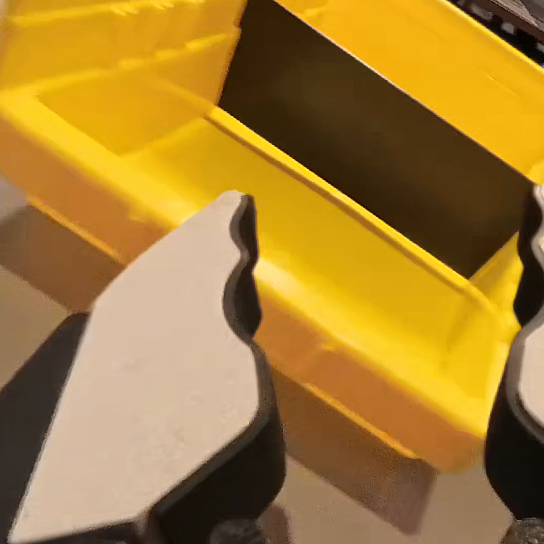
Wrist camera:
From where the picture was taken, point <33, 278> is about 23 centimetres away.
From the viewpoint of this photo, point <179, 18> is 25 centimetres away.
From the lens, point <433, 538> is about 21 centimetres away.
